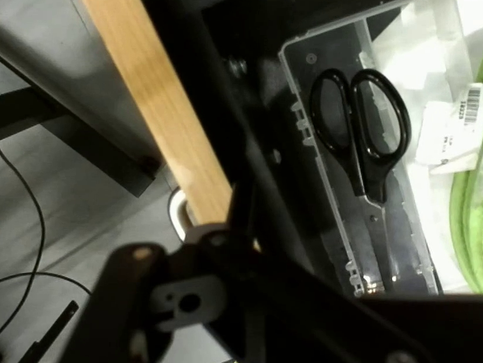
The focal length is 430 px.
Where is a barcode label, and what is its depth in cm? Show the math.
Position in the image: (473, 98)
Endpoints: (469, 124), (475, 88)
Span in pixels = sqrt((475 - 469)^2 + (124 - 88)^2) = 36 px
Real span: about 1.6 cm
Distance from the camera = focal length * real span / span in pixels = 430 * 1.6 / 36 = 19.1 cm
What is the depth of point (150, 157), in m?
1.07
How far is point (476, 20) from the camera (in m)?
0.23
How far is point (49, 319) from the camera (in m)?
1.23
